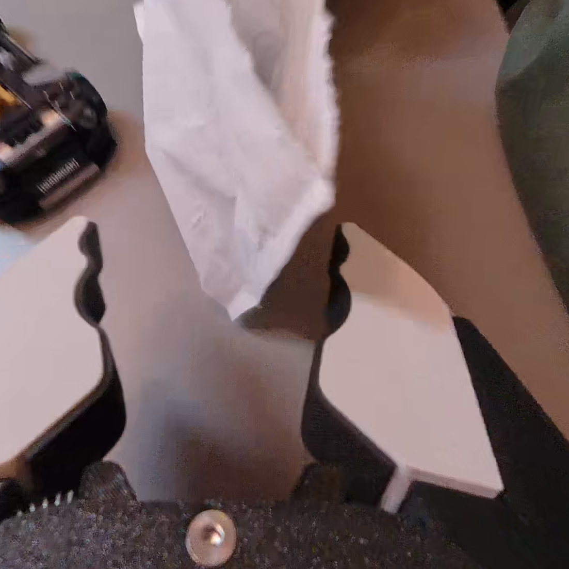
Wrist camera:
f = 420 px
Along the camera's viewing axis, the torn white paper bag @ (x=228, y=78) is 8.2 cm out.
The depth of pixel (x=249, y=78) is 8.1 cm.
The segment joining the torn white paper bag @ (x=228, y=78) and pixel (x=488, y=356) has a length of 7.5 cm.
